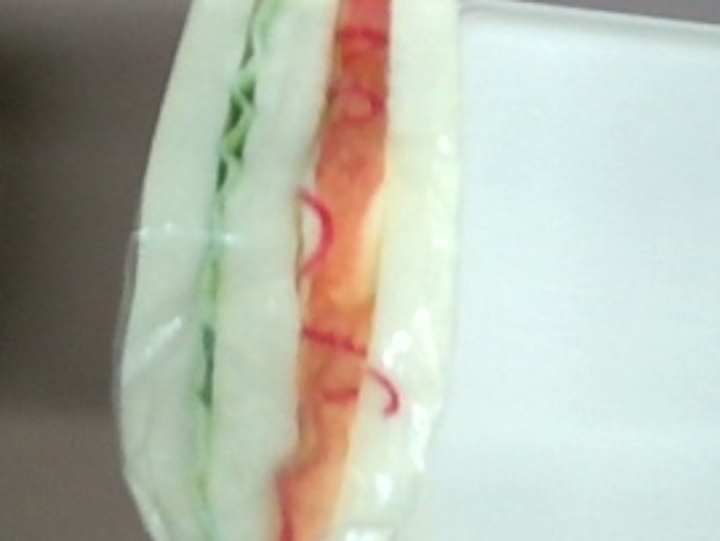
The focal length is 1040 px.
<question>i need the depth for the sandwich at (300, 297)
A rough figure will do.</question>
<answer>About 137 millimetres</answer>
